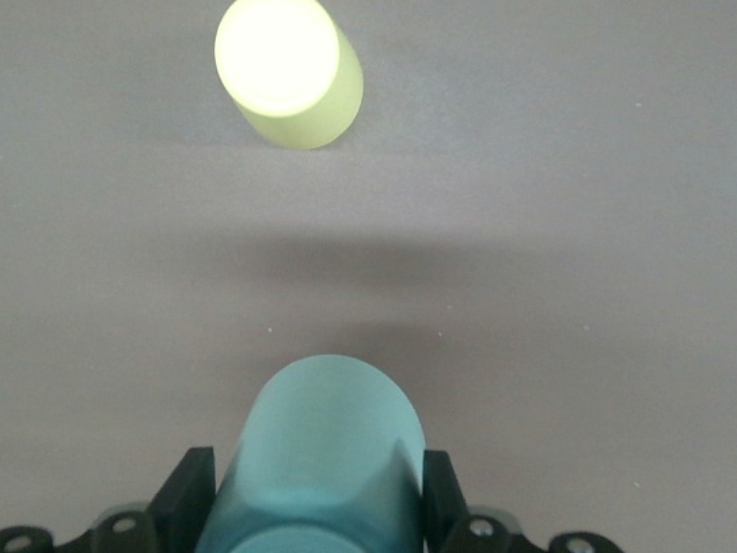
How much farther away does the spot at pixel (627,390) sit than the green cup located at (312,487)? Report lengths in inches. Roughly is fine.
Around 9 inches.

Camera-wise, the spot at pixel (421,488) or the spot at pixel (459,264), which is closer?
The spot at pixel (421,488).

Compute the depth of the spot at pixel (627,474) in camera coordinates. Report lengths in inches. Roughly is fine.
Around 14 inches.

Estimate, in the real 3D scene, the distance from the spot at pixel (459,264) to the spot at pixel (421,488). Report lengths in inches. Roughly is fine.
Around 8 inches.

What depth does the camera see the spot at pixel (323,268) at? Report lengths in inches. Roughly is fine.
Around 13 inches.

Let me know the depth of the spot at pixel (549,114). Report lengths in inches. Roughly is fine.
Around 12 inches.

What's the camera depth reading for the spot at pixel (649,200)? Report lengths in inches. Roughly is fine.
Around 13 inches.

